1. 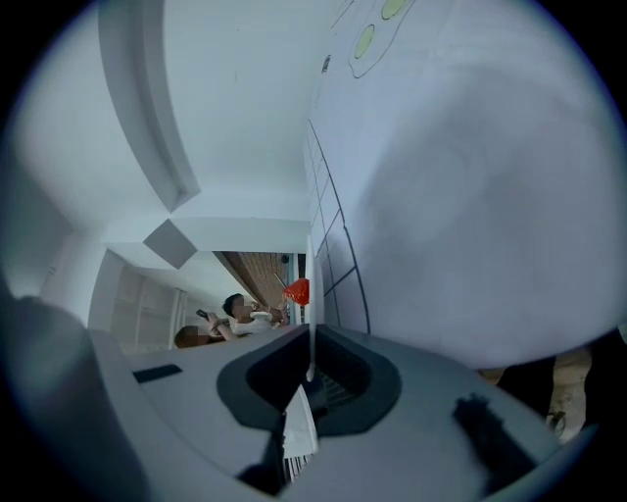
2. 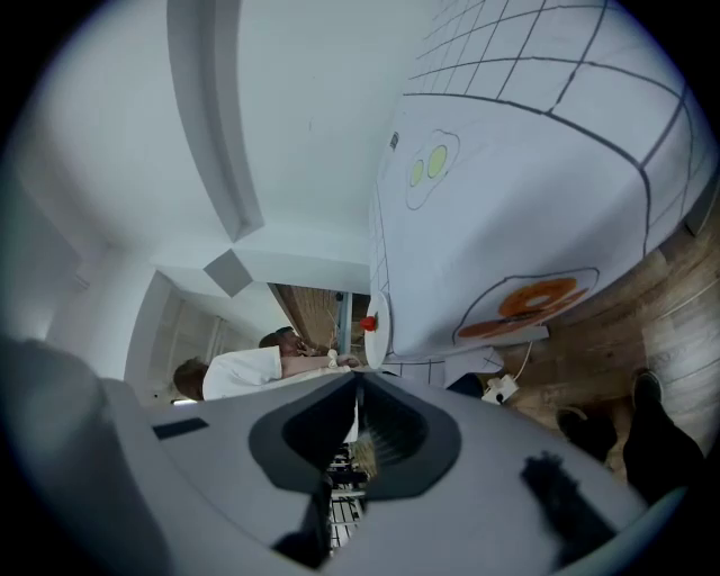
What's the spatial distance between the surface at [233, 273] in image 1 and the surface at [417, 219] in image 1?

About 167.8 cm

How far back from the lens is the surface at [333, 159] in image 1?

About 15.4 cm

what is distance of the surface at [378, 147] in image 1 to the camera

About 7.3 cm

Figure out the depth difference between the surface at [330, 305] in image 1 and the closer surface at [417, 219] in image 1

About 9.3 cm

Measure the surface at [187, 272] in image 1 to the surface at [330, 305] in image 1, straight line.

About 190.5 cm

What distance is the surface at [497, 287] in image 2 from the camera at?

About 7.8 cm

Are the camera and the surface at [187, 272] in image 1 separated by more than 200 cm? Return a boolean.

False

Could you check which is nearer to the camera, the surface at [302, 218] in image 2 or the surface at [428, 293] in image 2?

The surface at [428, 293] in image 2

